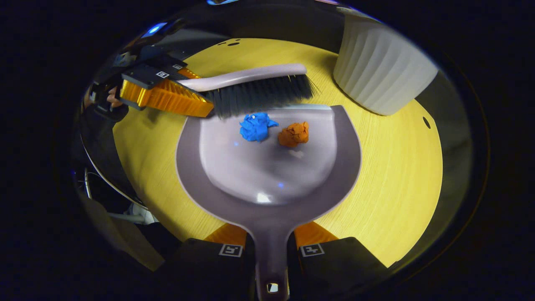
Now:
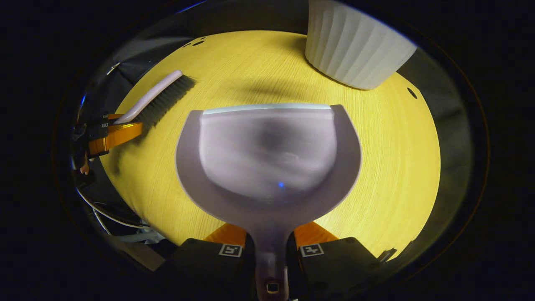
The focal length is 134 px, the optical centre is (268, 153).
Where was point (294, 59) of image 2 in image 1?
[322, 77]
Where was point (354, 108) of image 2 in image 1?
[369, 131]
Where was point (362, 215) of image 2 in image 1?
[360, 230]
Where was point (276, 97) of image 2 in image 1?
hidden
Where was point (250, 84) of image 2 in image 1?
hidden
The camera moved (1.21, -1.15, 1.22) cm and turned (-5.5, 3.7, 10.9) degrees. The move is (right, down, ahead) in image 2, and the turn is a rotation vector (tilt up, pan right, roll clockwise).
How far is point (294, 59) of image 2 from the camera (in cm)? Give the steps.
In image 1: (322, 77)
Lens distortion: too large to triangulate
Depth ≈ 21.9 cm
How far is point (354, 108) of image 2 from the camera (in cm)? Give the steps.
In image 1: (369, 131)
Lens distortion: too large to triangulate
Depth ≈ 17.7 cm
